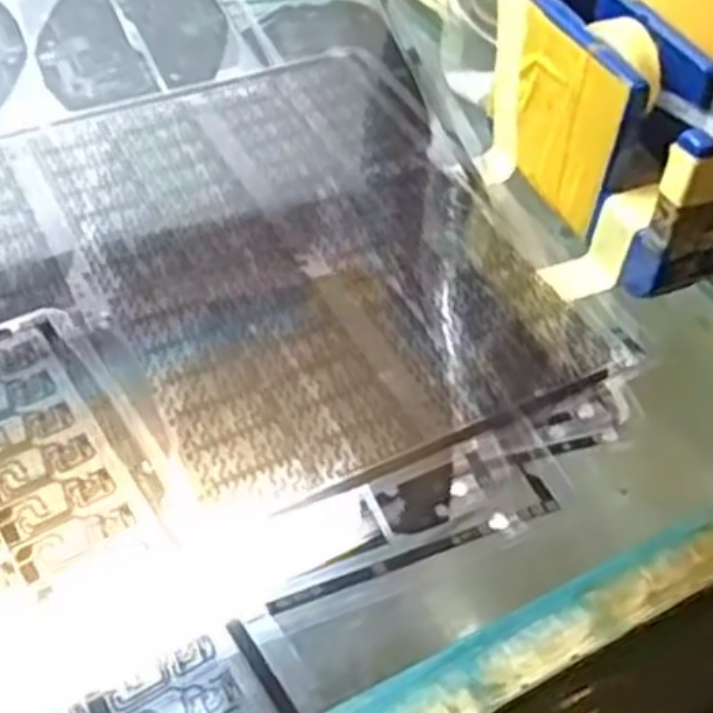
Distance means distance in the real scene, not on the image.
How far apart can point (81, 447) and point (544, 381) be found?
0.167m

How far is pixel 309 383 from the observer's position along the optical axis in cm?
36.7

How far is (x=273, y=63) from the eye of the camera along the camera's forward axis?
51.4 cm

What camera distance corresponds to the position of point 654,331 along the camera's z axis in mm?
636

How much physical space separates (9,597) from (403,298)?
0.181 meters

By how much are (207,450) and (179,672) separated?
0.078 meters

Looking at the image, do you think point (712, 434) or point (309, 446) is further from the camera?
point (712, 434)

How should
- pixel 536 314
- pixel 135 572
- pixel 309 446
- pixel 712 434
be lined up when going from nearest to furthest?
pixel 135 572
pixel 309 446
pixel 536 314
pixel 712 434

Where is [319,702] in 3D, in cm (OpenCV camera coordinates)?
(-1.0, 9.9, 29.2)

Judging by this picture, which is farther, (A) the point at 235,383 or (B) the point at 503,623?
(A) the point at 235,383

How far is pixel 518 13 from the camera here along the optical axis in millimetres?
426

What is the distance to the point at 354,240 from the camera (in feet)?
1.386

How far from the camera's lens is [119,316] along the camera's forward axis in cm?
38.5

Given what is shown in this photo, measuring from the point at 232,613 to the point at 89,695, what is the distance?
0.149 feet

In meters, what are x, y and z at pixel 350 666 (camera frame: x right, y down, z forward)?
(-0.002, 0.091, 0.300)

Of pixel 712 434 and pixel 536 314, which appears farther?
pixel 712 434

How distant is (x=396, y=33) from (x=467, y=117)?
3.35 inches

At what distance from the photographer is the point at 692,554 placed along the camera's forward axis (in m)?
0.334

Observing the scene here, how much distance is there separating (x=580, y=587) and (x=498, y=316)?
0.115m

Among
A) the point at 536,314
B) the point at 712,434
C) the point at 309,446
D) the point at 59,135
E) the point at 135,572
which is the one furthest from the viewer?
the point at 712,434

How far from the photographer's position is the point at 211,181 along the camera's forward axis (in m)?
0.446

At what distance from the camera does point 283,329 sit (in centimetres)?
38.6

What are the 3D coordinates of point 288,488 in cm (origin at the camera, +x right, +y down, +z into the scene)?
(-2.3, 4.4, 33.6)
